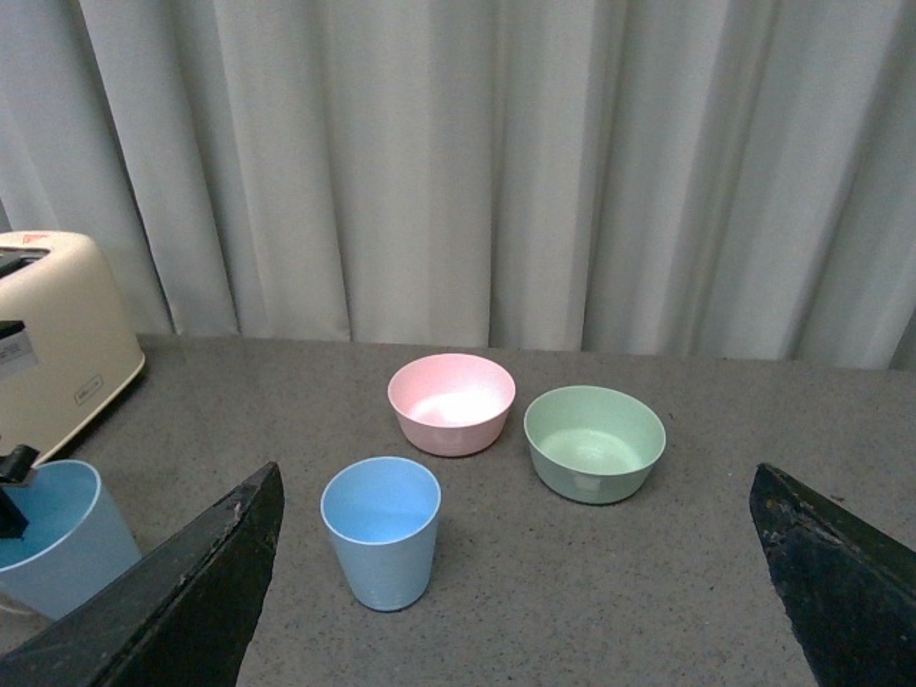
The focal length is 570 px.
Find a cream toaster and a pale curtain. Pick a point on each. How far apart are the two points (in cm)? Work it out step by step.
Cream toaster: pixel (57, 345), depth ≈ 50.6 cm
Pale curtain: pixel (473, 172), depth ≈ 58.6 cm
Difference across the image ≈ 41.4 cm
Depth difference = 58.6 - 50.6 = 8.0 cm
Total distance = √(difference across the image² + depth difference²) = √(41.4² + 8.0²) = 42.2 cm
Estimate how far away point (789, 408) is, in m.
0.584
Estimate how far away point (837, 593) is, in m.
0.079
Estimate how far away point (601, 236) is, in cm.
64.9
